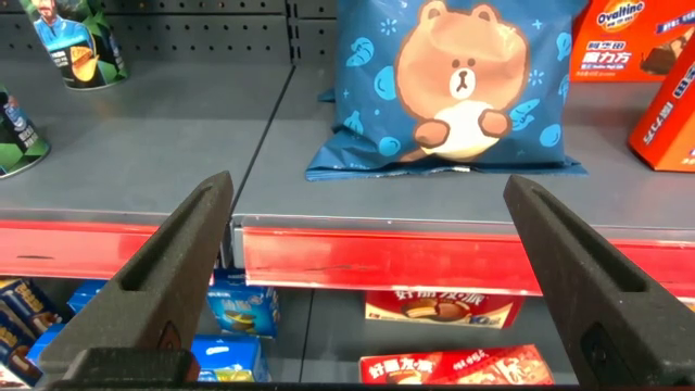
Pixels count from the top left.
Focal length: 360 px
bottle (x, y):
no bottle visible
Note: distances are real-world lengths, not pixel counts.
Distance (point column 619, row 266, point column 523, row 77):
7.0 in
Distance (point column 658, row 155, point column 592, row 47):
7.0 in
the blue bear bag near column 456, row 88 ↔ point column 190, row 87 distance:
12.3 in
